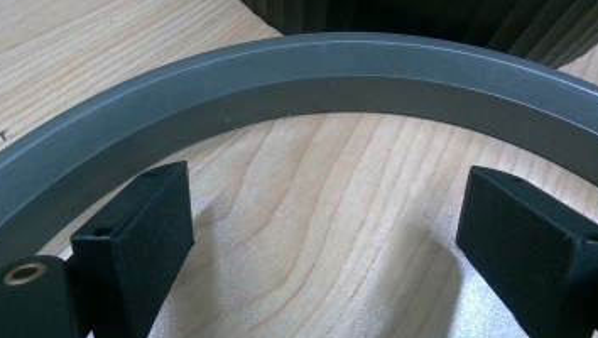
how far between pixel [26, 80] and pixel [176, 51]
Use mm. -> 52
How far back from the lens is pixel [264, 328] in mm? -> 91
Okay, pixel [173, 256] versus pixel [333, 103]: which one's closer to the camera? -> pixel [173, 256]
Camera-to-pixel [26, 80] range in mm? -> 125
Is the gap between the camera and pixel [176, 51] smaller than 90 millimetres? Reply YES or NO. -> NO
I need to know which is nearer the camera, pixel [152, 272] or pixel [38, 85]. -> pixel [152, 272]
